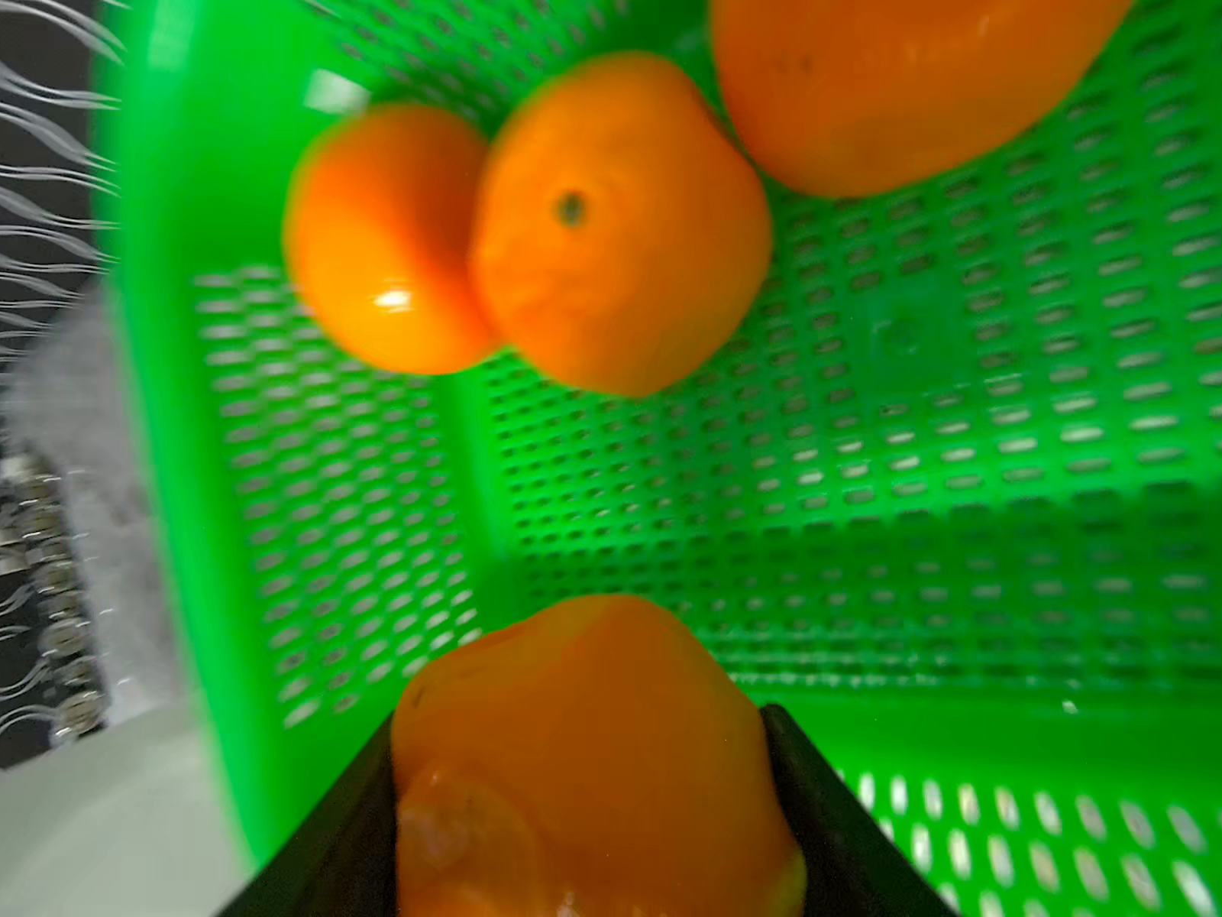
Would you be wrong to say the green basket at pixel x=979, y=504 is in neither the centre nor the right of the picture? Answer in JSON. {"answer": "yes"}
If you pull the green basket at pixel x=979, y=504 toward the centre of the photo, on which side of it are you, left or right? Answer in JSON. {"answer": "left"}
